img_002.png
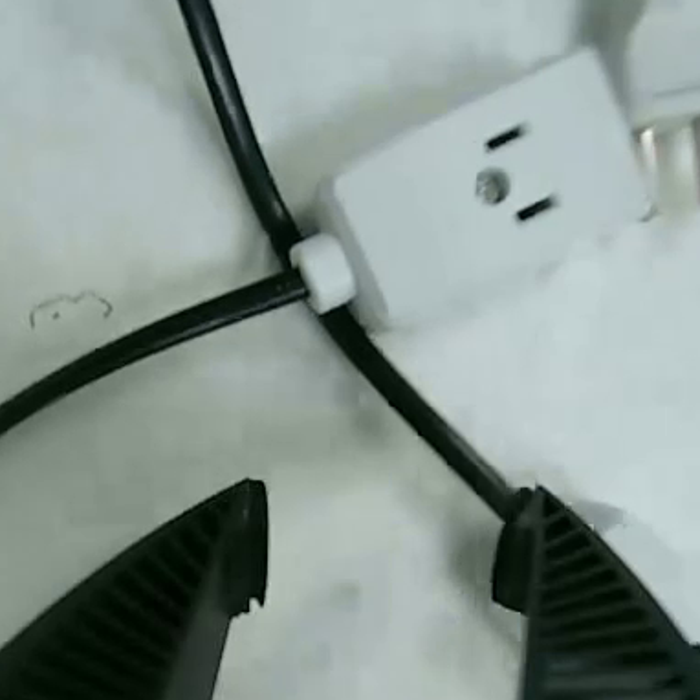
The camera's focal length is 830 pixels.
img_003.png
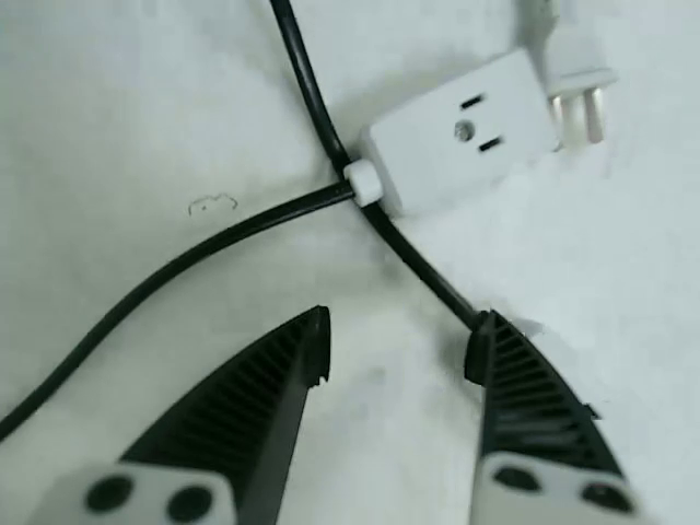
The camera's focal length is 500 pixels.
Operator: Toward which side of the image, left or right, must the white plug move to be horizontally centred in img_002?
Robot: left
